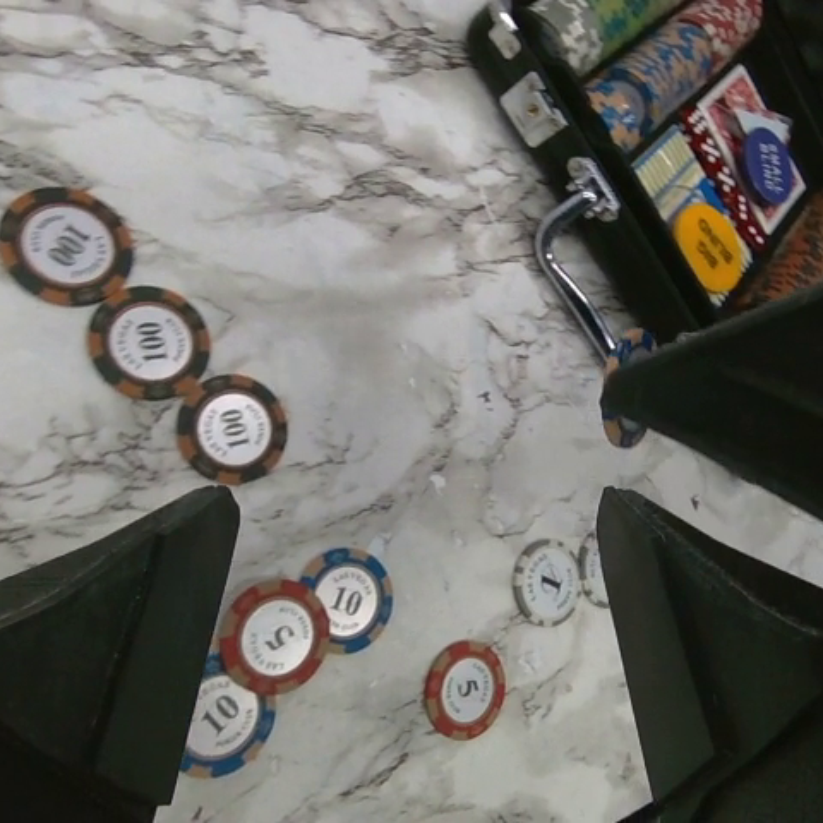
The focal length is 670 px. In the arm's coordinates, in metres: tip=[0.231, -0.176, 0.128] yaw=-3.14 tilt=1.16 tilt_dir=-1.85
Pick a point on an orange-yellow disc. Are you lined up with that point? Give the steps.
Orange-yellow disc: pixel (707, 239)
Spot straight below the gripper: (253, 524)
Error right in the image ≈ 0.214 m
Error up in the image ≈ 0.151 m
Image right, in the arm's axes = (cos(yaw), sin(yaw)) = (cos(-3.14), sin(-3.14)) = (-1.000, -0.002)
Image up, in the arm's axes = (-sin(yaw), cos(yaw)) = (0.002, -1.000)
Move = error right · image right + error up · image up = 0.214 · (-1.000, -0.002) + 0.151 · (0.002, -1.000) = (-0.214, -0.151) m
New position = tip + move = (0.231, -0.176) + (-0.214, -0.151) = (0.017, -0.327) m
Length of the move = √((-0.214)² + (-0.151)²) = 0.262 m
Lined up (within 0.02 m)? 0.262 ≥ 0.02, so no
